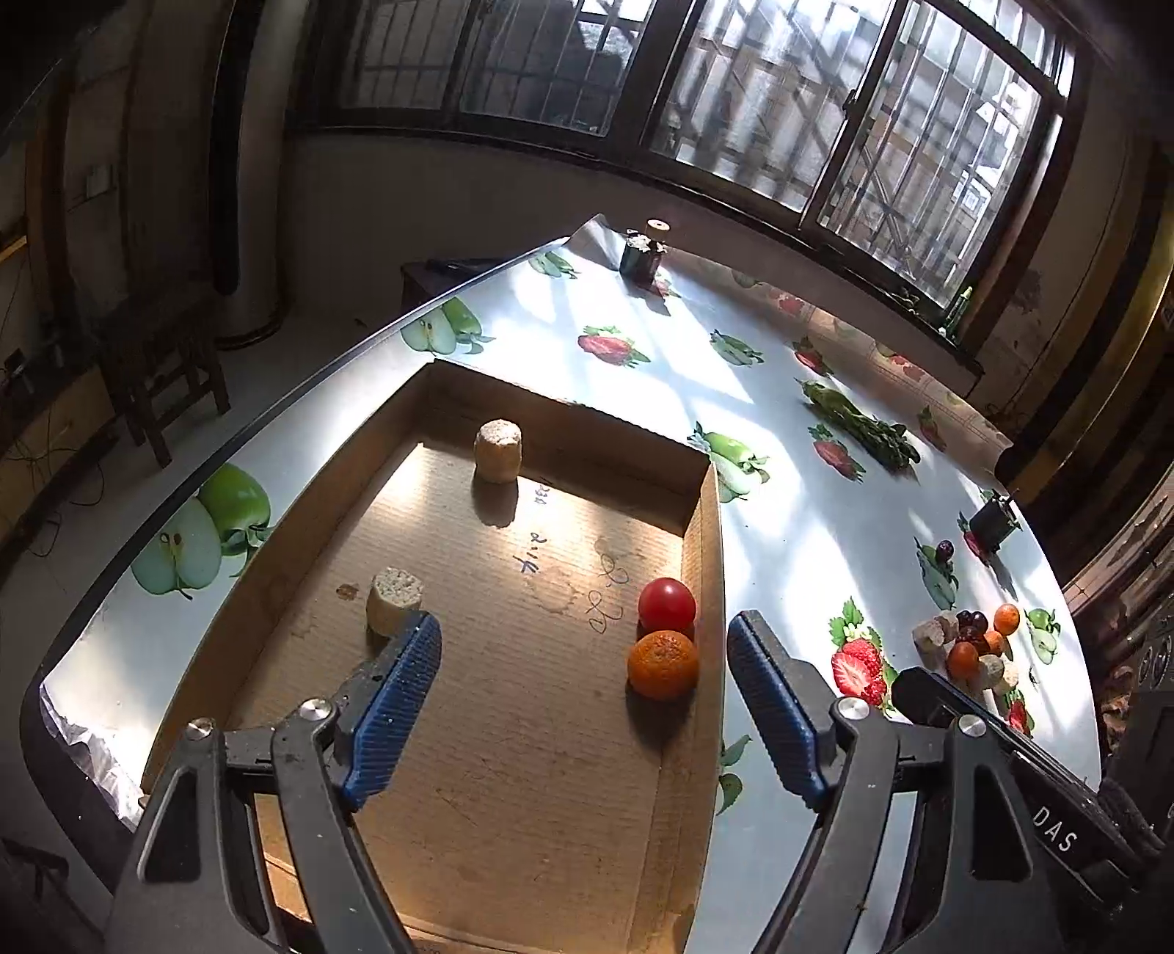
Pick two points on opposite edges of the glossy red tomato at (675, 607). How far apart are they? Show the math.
Physical span ≈ 3.0 cm
Opposite edges: (637, 604), (697, 610)
Span in pixels = √((697 - 637)² + (610 - 604)²) = 60 px
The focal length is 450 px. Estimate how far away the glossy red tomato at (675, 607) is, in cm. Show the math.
Distance from the camera = focal length · physical span / span in pixels = 450 · 3.0 / 60 = 22.5 cm
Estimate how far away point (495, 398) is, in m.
0.284
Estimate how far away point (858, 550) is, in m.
0.328
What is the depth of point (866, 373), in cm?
61.3
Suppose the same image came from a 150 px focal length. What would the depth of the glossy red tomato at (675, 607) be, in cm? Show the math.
Distance from the camera = focal length · physical span / span in pixels = 150 · 3.0 / 60 = 7.5 cm
